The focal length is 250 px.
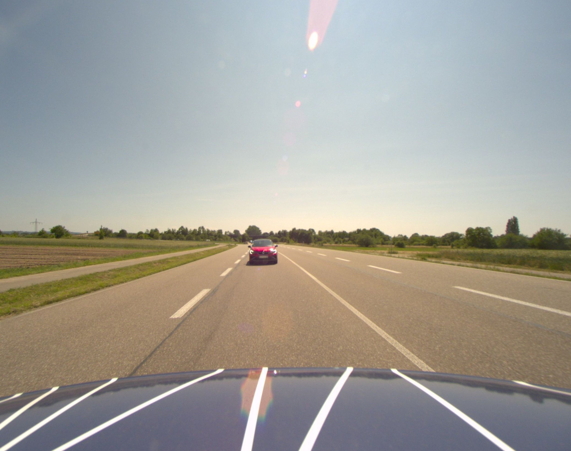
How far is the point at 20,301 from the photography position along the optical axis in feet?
22.4

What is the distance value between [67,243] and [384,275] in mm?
64258

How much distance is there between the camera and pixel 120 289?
8.73 m

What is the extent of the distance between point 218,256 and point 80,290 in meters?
16.7

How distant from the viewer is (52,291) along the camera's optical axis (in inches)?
324

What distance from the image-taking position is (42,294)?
775cm

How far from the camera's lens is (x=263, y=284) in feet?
30.2

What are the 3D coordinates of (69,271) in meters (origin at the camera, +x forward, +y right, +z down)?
(13.62, -12.78, 2.68)

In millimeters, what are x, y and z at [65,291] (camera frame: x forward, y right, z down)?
(8497, -8176, 2411)

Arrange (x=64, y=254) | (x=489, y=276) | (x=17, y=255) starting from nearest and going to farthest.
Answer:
(x=489, y=276) → (x=17, y=255) → (x=64, y=254)

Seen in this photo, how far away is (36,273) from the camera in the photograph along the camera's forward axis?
12117mm

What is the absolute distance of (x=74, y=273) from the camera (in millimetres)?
12529

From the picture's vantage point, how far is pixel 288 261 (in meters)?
18.0

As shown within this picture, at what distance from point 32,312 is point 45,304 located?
1.50 ft

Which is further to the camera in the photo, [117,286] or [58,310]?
[117,286]

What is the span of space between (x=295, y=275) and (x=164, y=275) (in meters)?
6.60

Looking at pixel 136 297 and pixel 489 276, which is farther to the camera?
pixel 489 276

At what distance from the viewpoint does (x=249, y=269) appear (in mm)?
14138

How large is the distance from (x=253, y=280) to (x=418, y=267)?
877cm

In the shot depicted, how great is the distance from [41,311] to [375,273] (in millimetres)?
11680

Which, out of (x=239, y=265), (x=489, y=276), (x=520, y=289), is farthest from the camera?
(x=239, y=265)

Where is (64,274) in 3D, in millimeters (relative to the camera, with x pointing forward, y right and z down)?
(12261, -11752, 2605)
